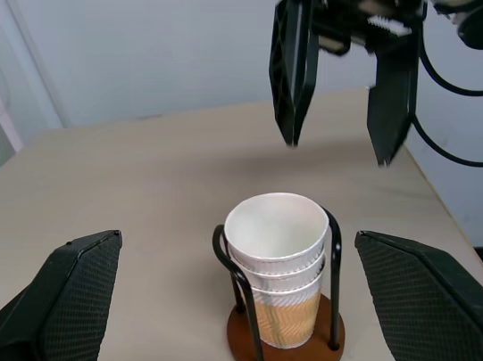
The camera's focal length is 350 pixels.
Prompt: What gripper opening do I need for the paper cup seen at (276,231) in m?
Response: 0.071 m

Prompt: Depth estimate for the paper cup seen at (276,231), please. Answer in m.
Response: 0.280 m

